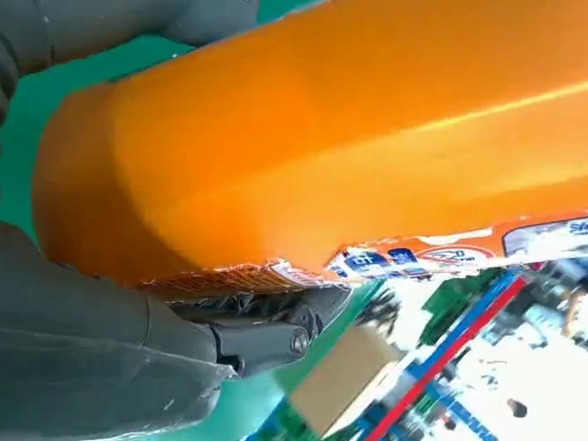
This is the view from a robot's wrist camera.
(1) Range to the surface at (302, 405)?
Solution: 890 mm
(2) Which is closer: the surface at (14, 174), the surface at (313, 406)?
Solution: the surface at (14, 174)
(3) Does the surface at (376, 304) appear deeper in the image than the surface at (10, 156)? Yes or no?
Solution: yes
